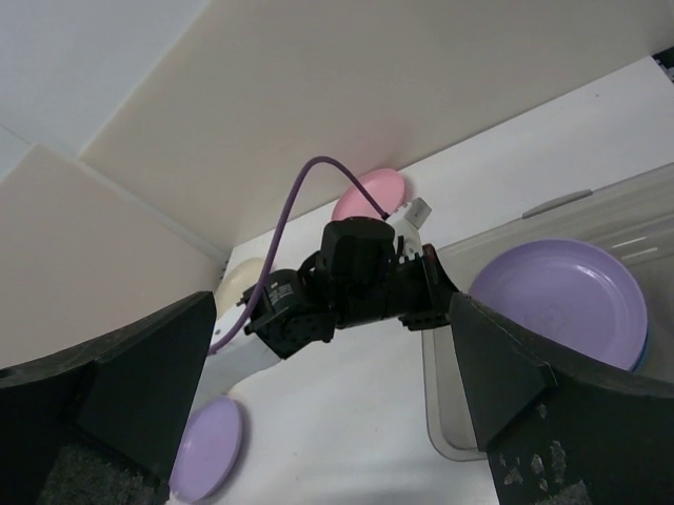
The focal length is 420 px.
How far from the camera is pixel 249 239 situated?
1247mm

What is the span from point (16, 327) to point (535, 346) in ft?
3.307

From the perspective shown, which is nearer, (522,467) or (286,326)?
(522,467)

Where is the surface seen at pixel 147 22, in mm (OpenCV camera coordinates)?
(-381, -436, 784)

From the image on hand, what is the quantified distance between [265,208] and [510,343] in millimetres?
1081

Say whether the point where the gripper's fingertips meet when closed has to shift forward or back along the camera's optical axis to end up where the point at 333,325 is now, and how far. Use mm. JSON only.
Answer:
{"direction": "forward", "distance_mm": 260}

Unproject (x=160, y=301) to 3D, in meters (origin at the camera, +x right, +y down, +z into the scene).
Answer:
(-0.489, 0.137, 1.083)

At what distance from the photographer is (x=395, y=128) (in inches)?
35.57

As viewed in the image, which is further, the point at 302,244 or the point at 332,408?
the point at 302,244

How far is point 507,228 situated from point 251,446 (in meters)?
0.594

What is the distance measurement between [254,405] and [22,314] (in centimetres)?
50.5

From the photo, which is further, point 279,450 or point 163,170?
point 163,170

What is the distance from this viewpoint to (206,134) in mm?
947

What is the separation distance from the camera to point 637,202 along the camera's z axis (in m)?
0.537

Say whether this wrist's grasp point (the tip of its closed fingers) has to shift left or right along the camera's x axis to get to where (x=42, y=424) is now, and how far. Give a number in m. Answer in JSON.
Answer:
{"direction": "left", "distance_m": 0.044}

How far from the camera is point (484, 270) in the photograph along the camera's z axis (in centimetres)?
55.8

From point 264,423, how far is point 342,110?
64.7 cm

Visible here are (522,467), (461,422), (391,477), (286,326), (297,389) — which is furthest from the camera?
(297,389)

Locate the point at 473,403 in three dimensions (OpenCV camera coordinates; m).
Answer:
(0.038, 0.046, 0.123)

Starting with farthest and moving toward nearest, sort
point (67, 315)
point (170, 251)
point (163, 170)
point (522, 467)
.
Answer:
point (170, 251) → point (163, 170) → point (67, 315) → point (522, 467)

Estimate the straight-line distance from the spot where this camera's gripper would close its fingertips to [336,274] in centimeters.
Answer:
25.7

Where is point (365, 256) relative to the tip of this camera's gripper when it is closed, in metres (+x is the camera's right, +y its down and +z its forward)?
(0.025, -0.013, 0.254)

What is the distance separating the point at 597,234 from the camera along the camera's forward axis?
584 millimetres

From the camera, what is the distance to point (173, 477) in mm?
826

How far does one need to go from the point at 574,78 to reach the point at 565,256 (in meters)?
0.451

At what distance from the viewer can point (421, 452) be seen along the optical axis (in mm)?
570

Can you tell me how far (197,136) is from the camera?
0.952 metres
